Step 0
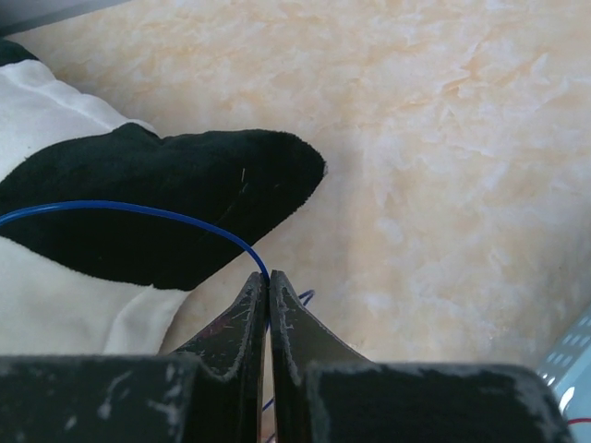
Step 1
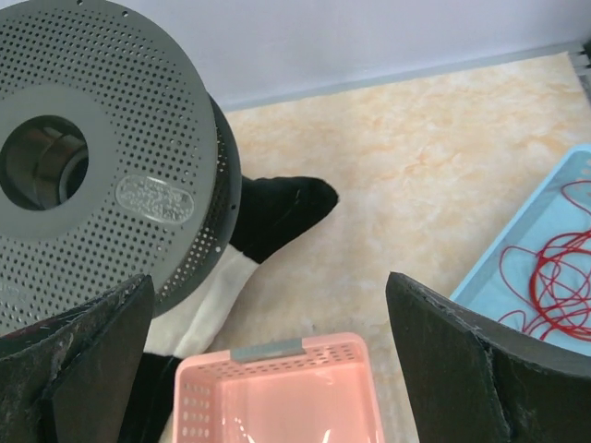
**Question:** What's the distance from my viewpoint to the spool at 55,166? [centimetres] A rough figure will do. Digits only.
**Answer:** 25

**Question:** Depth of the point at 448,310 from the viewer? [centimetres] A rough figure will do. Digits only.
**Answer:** 10

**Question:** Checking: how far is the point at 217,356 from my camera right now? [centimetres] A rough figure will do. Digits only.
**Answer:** 43

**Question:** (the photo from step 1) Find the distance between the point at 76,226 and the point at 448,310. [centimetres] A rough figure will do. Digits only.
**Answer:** 19

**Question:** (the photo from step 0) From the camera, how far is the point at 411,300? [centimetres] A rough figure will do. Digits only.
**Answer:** 30

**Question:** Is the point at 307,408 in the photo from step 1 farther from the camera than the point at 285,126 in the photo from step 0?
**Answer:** yes

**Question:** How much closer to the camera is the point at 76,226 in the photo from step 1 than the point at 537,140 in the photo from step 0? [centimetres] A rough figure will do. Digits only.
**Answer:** 10

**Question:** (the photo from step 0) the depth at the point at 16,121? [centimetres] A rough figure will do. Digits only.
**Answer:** 23

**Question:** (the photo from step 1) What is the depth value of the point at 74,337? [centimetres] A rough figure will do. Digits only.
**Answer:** 9

